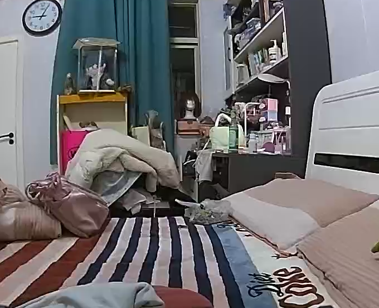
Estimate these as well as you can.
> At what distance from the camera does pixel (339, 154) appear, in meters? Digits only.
1.390
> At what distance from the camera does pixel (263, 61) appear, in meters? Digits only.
2.339
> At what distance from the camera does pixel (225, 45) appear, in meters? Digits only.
3.233
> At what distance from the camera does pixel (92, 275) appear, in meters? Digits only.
0.793
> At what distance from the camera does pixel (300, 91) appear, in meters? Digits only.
1.710
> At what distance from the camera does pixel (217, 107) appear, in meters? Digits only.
3.298
